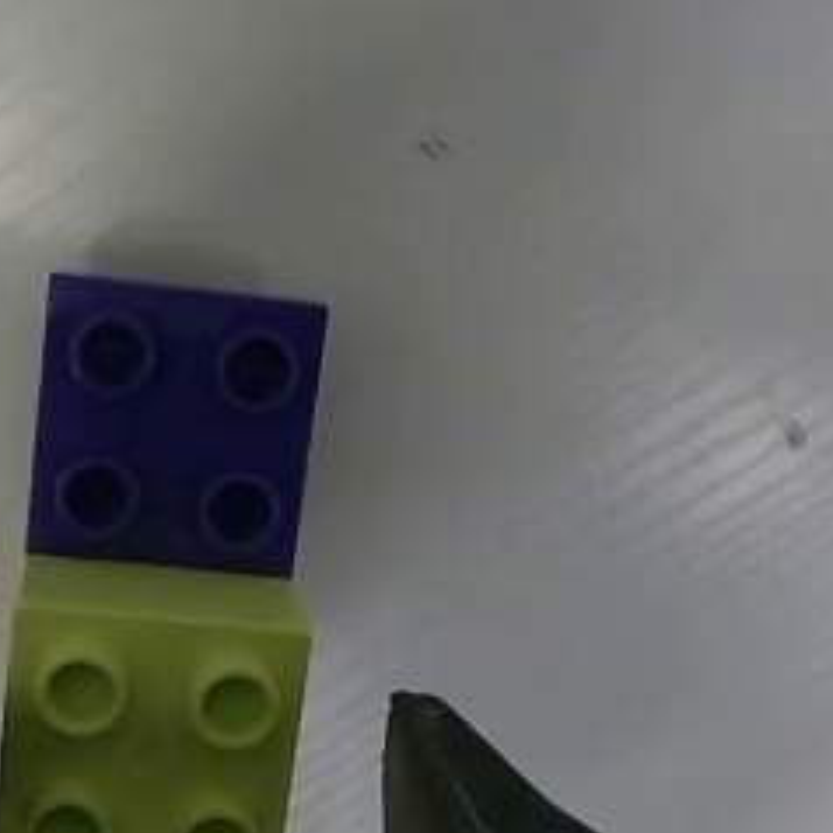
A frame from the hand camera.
Scanning this photo from top to bottom, which do you reach first, the lime green lego located at [159, 677] or the purple lego located at [180, 393]?
the purple lego
Would cropping away the right half of the photo leave the lime green lego located at [159, 677] in it?
yes
